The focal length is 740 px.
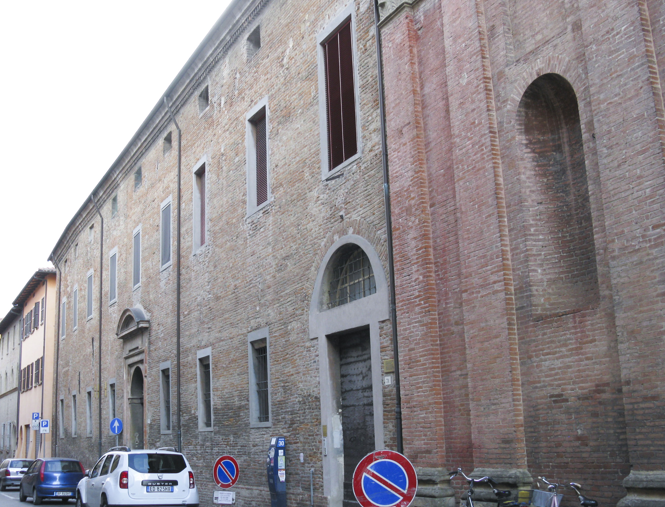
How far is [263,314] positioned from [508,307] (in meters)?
7.63

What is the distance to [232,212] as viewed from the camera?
705 inches

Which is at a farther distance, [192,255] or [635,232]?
[192,255]

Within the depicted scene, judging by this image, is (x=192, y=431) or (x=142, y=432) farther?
(x=142, y=432)

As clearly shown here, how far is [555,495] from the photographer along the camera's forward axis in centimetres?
780

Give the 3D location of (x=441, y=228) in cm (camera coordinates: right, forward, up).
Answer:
(157, 1063, 36)

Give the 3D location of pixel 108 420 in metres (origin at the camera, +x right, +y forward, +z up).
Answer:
(-8.37, 27.61, -6.23)

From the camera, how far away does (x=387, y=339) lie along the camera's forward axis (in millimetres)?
11604

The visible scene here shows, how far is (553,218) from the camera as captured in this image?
960 centimetres

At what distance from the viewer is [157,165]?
24153 millimetres

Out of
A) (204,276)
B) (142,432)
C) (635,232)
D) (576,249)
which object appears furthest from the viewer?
(142,432)

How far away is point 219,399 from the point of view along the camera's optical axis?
1800 cm

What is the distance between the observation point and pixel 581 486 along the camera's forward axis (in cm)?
808

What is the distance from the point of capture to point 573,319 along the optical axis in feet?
28.6

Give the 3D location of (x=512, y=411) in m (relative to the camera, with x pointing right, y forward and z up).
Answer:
(2.20, 9.08, -1.94)

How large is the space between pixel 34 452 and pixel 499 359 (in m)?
39.5

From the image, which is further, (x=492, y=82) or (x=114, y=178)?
(x=114, y=178)

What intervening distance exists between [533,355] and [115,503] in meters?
7.92

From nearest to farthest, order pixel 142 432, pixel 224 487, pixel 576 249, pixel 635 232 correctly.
1. pixel 635 232
2. pixel 576 249
3. pixel 224 487
4. pixel 142 432

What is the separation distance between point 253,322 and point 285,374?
2018mm

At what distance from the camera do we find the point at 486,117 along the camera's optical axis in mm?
9884

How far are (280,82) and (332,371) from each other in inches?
257

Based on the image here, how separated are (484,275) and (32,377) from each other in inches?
1662
